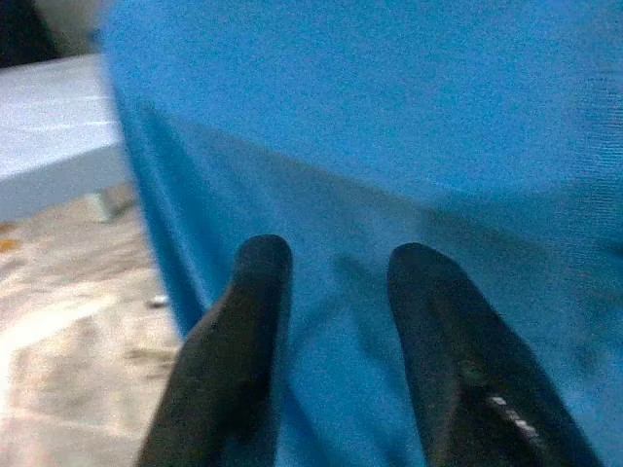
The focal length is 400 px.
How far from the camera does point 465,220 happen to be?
0.089m

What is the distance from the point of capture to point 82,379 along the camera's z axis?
3.369ft

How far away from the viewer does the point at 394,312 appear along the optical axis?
95 mm

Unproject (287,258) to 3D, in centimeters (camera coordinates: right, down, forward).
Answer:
(-0.6, 0.6, 9.0)

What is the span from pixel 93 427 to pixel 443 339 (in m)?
1.094

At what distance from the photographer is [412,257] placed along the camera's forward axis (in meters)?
0.096

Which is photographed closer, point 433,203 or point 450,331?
point 450,331

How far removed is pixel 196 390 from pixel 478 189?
0.068 metres

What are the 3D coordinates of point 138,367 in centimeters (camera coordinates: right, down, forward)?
(-46.4, 35.9, 103.4)

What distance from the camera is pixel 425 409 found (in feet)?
0.219

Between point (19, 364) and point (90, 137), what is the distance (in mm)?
1038

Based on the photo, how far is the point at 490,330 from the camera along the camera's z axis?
6.8 cm

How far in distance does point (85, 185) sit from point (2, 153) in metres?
0.104

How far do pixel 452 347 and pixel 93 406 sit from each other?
1132 mm

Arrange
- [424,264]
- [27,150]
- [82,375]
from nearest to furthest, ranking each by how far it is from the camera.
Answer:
[424,264]
[27,150]
[82,375]

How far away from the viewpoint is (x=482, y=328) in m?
0.067

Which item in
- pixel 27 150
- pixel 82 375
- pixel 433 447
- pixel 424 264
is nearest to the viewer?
pixel 433 447

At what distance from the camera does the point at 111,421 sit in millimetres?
916

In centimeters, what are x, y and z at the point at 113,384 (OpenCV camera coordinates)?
(-51.5, 39.3, 100.2)

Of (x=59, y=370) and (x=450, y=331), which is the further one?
(x=59, y=370)

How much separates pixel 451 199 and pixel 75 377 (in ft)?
4.011

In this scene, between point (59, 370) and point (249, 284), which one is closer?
point (249, 284)

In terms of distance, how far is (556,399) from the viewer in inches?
2.41
